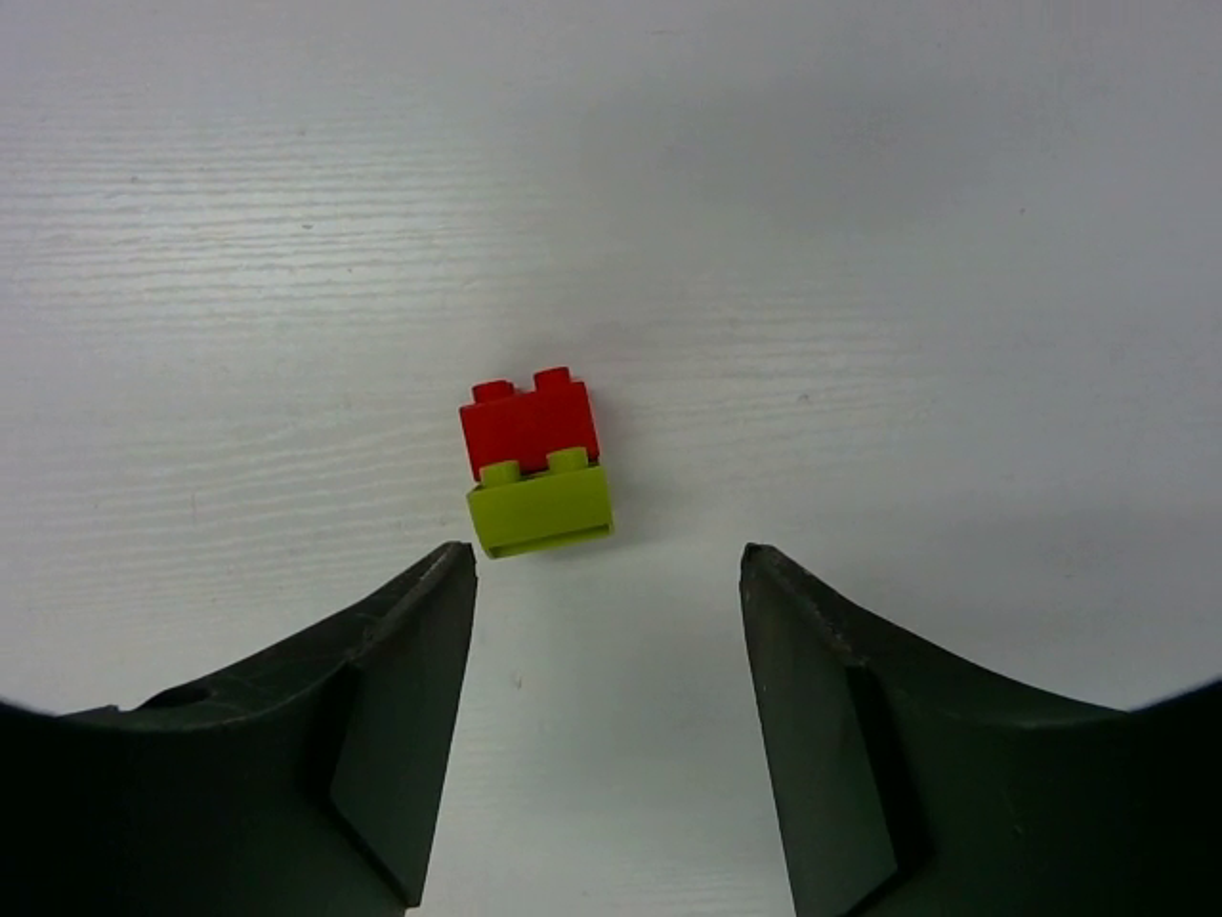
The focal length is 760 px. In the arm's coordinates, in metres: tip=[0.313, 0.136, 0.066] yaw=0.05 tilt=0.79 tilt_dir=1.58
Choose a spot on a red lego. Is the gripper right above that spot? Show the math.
Red lego: at (529, 426)
Where the gripper would land: (601, 537)
Error right in the picture ~ -0.017 m
Error up in the picture ~ 0.026 m
Picture right, in the arm's axes = (cos(yaw), sin(yaw)) = (cos(0.05), sin(0.05)) = (0.999, 0.050)
Picture up, in the arm's axes = (-sin(yaw), cos(yaw)) = (-0.050, 0.999)
Move = error right * picture right + error up * picture up = -0.017 * (0.999, 0.050) + 0.026 * (-0.050, 0.999) = (-0.018, 0.025) m
Target = tip + move = (0.313, 0.136) + (-0.018, 0.025) = (0.295, 0.161) m
Distance to move = sqrt((-0.018)**2 + 0.025**2) = 0.031 m
Lined up (within 0.02 m)? 0.031 >= 0.02, so no
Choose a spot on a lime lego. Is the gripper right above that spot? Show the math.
Lime lego: at (545, 505)
Where the gripper would land: (601, 537)
Error right in the picture ~ -0.014 m
Error up in the picture ~ 0.008 m
Picture right, in the arm's axes = (cos(yaw), sin(yaw)) = (cos(0.05), sin(0.05)) = (0.999, 0.050)
Picture up, in the arm's axes = (-sin(yaw), cos(yaw)) = (-0.050, 0.999)
Move = error right * picture right + error up * picture up = -0.014 * (0.999, 0.050) + 0.008 * (-0.050, 0.999) = (-0.014, 0.007) m
Target = tip + move = (0.313, 0.136) + (-0.014, 0.007) = (0.299, 0.143) m
Distance to move = sqrt((-0.014)**2 + 0.007**2) = 0.016 m
Lined up (within 0.02 m)? 0.016 < 0.02, so yes
